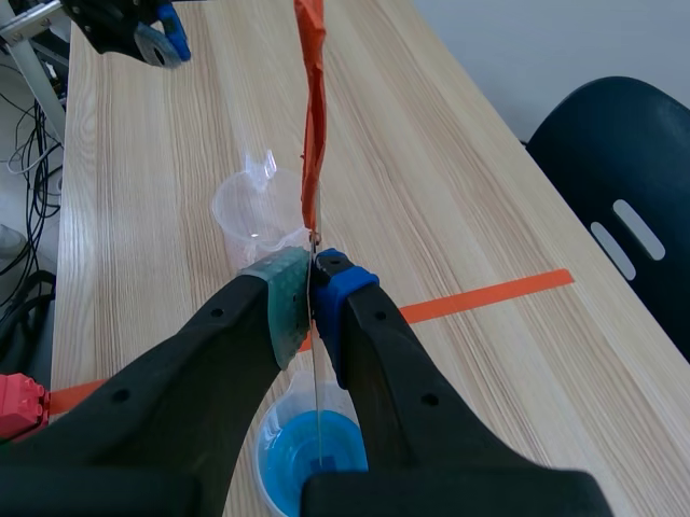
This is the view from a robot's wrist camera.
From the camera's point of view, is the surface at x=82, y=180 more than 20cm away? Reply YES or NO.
YES.
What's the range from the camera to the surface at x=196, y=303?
~41.8cm.
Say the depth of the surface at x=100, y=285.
~41.7cm.
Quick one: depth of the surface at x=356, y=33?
~73.4cm.
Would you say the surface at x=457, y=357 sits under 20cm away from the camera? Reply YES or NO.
NO.
